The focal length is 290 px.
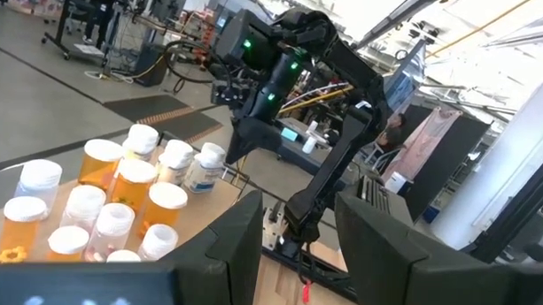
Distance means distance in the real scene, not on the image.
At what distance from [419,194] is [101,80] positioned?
4.158m

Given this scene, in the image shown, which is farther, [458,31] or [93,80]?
[458,31]

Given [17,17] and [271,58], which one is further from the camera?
[17,17]

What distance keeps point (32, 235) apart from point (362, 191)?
102.7 cm

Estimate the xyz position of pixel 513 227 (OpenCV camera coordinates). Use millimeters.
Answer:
(490, 152, 570)

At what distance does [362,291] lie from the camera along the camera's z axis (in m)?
0.081

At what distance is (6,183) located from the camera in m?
1.590

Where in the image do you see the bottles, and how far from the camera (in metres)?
[122,194], 0.366 metres

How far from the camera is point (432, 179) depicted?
3.502 m

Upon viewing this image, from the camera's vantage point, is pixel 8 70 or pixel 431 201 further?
pixel 431 201

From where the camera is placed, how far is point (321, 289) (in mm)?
651

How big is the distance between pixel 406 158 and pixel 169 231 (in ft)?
13.691

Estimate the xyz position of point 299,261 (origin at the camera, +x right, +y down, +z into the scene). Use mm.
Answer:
(66, 255, 669)

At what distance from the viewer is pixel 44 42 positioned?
3724mm

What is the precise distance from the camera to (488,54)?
435.2 centimetres

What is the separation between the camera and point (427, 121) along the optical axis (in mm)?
4057

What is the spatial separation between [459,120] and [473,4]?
5.878 feet

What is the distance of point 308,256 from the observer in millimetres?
697
